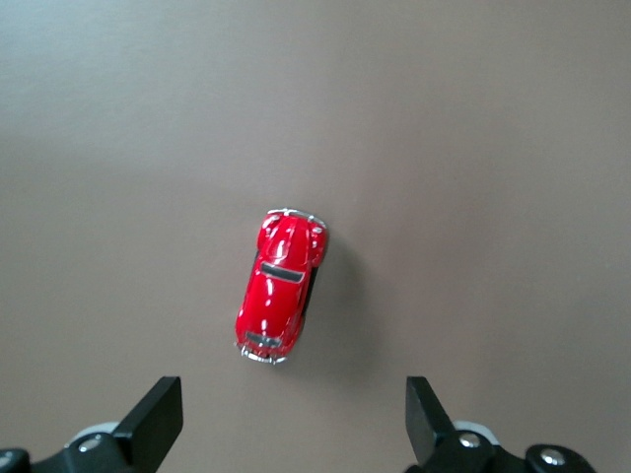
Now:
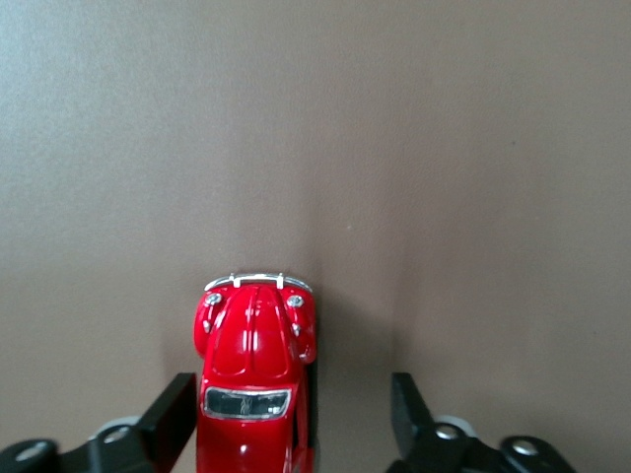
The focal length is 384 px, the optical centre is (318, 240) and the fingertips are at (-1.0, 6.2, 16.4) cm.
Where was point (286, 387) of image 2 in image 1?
[302, 271]
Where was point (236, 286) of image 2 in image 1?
[285, 214]
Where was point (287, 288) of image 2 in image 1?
[313, 223]
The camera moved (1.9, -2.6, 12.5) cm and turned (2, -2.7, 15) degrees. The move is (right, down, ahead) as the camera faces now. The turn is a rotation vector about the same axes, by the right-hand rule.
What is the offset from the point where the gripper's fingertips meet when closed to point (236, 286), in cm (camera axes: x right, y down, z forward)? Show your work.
Same point in image 1: (285, 214)
Lens distortion: small
With the camera's turn undone = (285, 214) rotated by (-2, 2.7, -15) degrees = (299, 234)
Disparity in x = 299 - 236 = 63 px
Pixels from centre = 299 - 318 = -19 px
Depth = (focal length * move right - pixels from centre * move ahead) / disparity = (384 * 1.9 - (-19) * 12.5) / 63 = (729.6 - (-237.5)) / 63 = 967.1 / 63 = 15.4 cm
Right of the camera = (x - centre x) * depth / focal length = (236 - 318) * 15.4 / 384 = -3.3 cm
Down from the camera = (y - centre y) * depth / focal length = (286 - 240) * 15.4 / 384 = 1.8 cm
Offset = (right, down, depth) - fingertips = (-3.3, 1.8, 15.4) - (-1.0, 6.2, 16.4) = (-2.3, -4.4, -1.0) cm
If I closed now, would that point be between the fingertips? no
